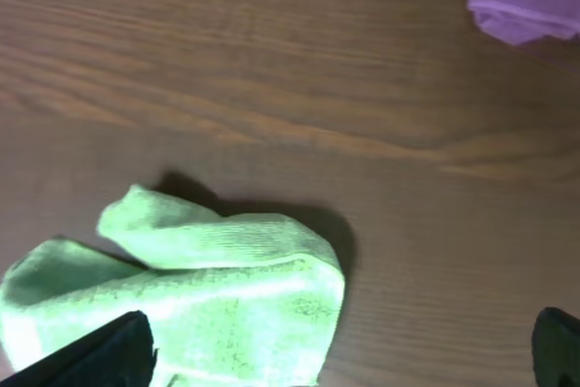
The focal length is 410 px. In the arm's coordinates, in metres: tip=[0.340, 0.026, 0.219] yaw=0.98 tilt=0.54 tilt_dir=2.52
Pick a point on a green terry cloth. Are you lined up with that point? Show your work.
Green terry cloth: pixel (236, 291)
Going straight down, the gripper lands at: (331, 274)
Error right in the picture: about -0.066 m
Error up in the picture: about -0.013 m
Picture right, in the arm's axes = (cos(yaw), sin(yaw)) = (cos(0.98), sin(0.98)) = (0.557, 0.830)
Picture up, in the arm's axes = (-sin(yaw), cos(yaw)) = (-0.830, 0.557)
Move = error right * picture right + error up * picture up = -0.066 * (0.557, 0.830) + (-0.013) * (-0.830, 0.557) = (-0.026, -0.062) m
Goal = tip + move = (0.340, 0.026) + (-0.026, -0.062) = (0.314, -0.036) m
Length of the move = sqrt((-0.026)^2 + (-0.062)^2) = 0.067 m
Lined up (within 0.02 m)? 0.067 >= 0.02, so no
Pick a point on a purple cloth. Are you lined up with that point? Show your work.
Purple cloth: pixel (531, 4)
Going straight down, the gripper lands at: (331, 274)
Error right in the picture: about 0.150 m
Error up in the picture: about 0.200 m
Picture right, in the arm's axes = (cos(yaw), sin(yaw)) = (cos(0.98), sin(0.98)) = (0.557, 0.830)
Picture up, in the arm's axes = (-sin(yaw), cos(yaw)) = (-0.830, 0.557)
Move = error right * picture right + error up * picture up = 0.150 * (0.557, 0.830) + 0.200 * (-0.830, 0.557) = (-0.082, 0.236) m
Goal = tip + move = (0.340, 0.026) + (-0.082, 0.236) = (0.258, 0.262) m
Length of the move = sqrt((-0.082)^2 + 0.236^2) = 0.250 m
Lined up (within 0.02 m)? 0.250 >= 0.02, so no
